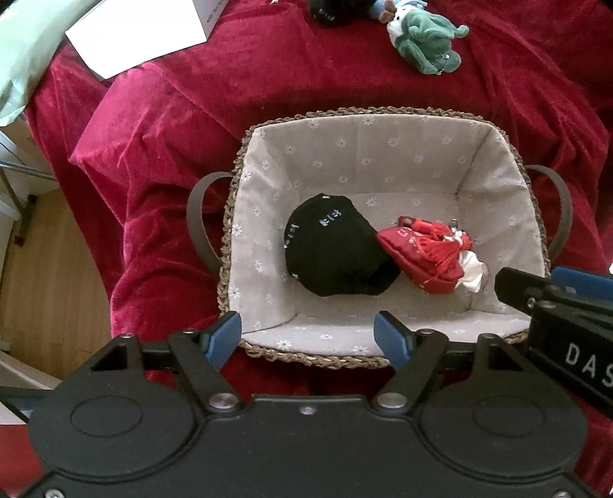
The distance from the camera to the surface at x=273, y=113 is 9.2 inches.
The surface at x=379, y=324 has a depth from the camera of 5.1 inches.
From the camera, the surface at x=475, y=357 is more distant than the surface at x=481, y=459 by 1.6 inches.
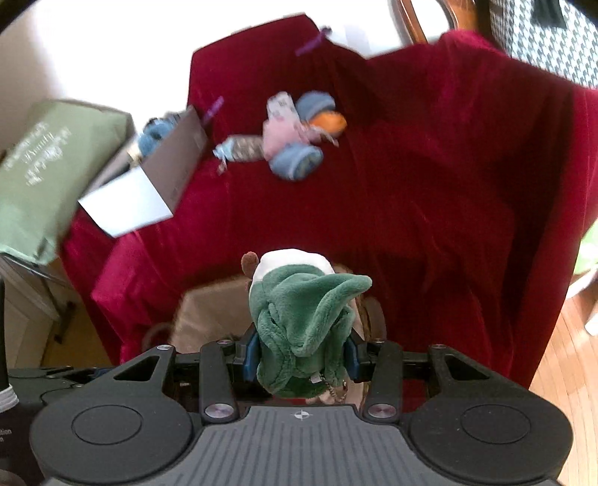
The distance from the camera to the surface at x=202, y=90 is 20.6 inches.
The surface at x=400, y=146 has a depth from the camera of 15.5 inches.
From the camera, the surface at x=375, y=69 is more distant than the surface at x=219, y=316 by 3.8 inches.
